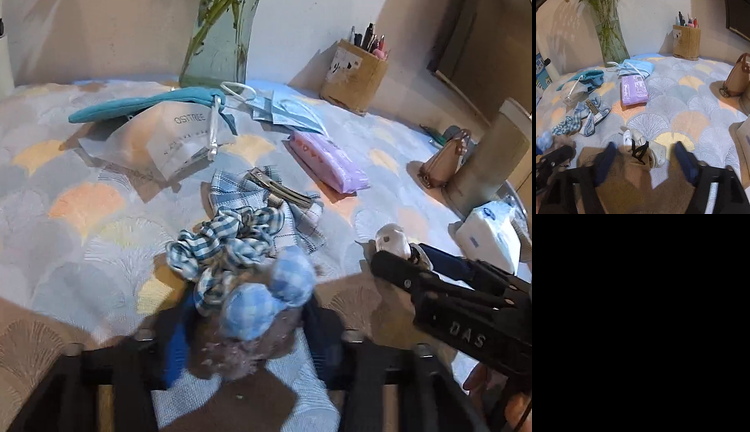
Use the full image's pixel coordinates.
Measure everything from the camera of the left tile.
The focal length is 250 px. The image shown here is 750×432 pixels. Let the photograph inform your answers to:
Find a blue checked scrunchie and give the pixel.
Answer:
[219, 246]

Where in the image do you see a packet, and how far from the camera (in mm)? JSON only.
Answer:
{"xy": [178, 132], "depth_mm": 133}

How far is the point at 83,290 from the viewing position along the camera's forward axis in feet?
0.326

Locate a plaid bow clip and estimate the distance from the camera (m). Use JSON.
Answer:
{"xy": [274, 197], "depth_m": 0.171}

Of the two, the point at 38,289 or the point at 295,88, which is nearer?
the point at 38,289

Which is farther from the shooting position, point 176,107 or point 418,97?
point 418,97

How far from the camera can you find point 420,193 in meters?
0.275

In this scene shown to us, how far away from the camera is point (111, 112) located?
0.146 metres

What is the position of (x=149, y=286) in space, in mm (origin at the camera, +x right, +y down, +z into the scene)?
(-60, 37, 115)

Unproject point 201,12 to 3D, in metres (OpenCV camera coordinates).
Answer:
(-0.072, -0.247, 0.216)

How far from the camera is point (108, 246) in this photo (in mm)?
120

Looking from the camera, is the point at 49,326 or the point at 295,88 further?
the point at 295,88

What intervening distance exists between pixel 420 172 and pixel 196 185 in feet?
1.066

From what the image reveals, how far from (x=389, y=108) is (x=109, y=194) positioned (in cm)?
61.0

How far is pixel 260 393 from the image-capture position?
97 mm

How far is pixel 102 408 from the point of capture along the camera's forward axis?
67 millimetres

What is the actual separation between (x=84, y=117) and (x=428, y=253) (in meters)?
0.295

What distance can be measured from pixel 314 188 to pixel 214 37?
23.5 centimetres

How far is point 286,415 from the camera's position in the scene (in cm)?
9.2

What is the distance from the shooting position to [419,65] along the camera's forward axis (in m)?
0.425
